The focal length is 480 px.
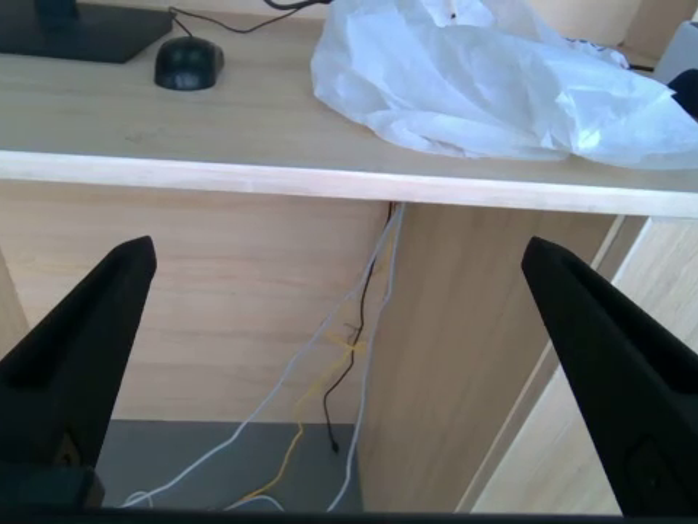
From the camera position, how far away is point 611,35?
0.780 meters

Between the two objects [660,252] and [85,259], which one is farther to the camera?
[85,259]

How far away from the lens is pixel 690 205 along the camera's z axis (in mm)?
338

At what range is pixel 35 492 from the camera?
57 mm

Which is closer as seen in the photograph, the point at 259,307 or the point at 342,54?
the point at 342,54

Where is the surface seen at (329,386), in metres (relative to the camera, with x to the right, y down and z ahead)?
(-0.050, 0.301, 1.125)

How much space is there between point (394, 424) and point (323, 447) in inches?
14.19

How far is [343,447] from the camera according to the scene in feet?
3.855

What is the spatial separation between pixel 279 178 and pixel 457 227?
39.2cm

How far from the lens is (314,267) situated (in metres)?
0.939

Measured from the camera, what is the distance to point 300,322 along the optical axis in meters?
1.020

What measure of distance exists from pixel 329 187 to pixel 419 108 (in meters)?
0.096

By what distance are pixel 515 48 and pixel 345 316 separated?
29.75 inches

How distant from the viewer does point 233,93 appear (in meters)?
0.399

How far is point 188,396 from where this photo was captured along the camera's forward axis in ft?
3.709

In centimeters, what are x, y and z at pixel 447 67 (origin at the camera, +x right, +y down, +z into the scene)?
(6.4, -12.9, 32.0)

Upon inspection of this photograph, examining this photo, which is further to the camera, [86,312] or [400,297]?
[400,297]

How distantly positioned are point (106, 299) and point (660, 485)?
108 millimetres

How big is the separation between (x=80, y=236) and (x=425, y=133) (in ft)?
2.455

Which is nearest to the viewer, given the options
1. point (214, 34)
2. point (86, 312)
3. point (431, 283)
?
point (86, 312)

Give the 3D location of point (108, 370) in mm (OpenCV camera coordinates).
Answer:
(-51, 23, 95)

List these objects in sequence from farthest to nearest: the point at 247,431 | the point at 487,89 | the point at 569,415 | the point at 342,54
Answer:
the point at 247,431
the point at 569,415
the point at 342,54
the point at 487,89

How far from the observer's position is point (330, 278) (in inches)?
37.77
